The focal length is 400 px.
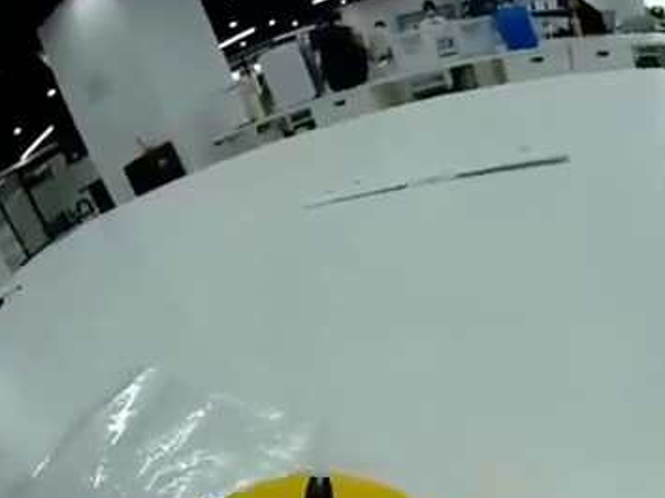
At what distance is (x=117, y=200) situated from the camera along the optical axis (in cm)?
271.9

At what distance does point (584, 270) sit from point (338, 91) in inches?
85.23

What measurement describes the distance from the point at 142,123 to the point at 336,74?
1.285 metres

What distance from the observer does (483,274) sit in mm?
242

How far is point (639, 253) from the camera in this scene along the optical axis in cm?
19.8

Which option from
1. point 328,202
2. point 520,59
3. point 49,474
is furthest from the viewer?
point 520,59

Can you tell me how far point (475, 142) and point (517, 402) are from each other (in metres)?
0.420

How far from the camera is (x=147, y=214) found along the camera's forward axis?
90.3 cm

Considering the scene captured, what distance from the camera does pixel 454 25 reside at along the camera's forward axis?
1.913 m

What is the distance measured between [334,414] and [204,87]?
2.756m

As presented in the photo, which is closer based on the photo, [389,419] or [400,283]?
[389,419]

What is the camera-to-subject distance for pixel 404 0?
4726mm

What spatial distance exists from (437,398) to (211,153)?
2.594m

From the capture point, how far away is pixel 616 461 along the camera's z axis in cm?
10.5

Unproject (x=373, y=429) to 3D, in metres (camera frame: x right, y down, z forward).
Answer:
(0.019, 0.080, 0.166)

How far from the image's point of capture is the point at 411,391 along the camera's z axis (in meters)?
0.178

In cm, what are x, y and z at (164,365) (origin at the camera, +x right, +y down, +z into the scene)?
(-12.6, 8.6, 27.2)

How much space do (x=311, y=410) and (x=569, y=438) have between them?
12.4 cm

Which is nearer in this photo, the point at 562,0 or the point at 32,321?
the point at 32,321

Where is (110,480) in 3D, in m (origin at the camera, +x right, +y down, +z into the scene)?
(-0.129, 0.132, 0.176)

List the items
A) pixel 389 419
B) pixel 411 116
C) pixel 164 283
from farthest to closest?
1. pixel 411 116
2. pixel 164 283
3. pixel 389 419

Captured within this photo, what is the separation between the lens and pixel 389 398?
7.05 inches

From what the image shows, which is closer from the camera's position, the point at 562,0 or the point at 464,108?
the point at 464,108
